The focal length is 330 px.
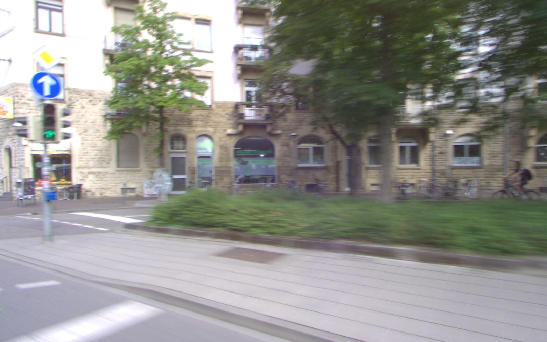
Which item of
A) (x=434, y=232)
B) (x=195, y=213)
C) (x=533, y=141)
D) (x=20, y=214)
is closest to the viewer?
(x=434, y=232)

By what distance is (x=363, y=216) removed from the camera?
6.43 m

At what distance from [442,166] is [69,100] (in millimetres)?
22700

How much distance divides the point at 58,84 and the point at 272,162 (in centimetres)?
1494

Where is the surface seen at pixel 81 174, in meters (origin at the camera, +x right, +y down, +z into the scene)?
(-10.69, 0.17, 19.28)

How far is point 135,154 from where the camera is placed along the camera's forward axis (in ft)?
67.1

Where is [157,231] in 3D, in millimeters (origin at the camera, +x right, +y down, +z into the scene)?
(-2847, 1430, 8362)

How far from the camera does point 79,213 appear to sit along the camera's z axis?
13.4 metres

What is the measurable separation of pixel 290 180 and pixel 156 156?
333 inches

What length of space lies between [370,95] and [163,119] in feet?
44.3

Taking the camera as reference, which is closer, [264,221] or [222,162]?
[264,221]

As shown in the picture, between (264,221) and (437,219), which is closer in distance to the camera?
(437,219)

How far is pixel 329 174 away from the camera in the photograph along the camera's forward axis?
22066 mm

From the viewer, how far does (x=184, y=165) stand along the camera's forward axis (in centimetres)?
2128

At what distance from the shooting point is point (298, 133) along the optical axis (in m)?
22.1

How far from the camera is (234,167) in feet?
71.3

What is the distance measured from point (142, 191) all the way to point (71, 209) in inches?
234

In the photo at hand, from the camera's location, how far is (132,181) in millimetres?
20164

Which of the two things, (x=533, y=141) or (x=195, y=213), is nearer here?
(x=195, y=213)

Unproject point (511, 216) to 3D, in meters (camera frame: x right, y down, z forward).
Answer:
(4.33, 0.80, 5.78)

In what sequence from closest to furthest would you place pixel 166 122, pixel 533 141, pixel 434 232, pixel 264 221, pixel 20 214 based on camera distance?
pixel 434 232 < pixel 264 221 < pixel 20 214 < pixel 166 122 < pixel 533 141

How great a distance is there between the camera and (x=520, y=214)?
17.9 ft

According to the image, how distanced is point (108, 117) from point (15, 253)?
44.1ft
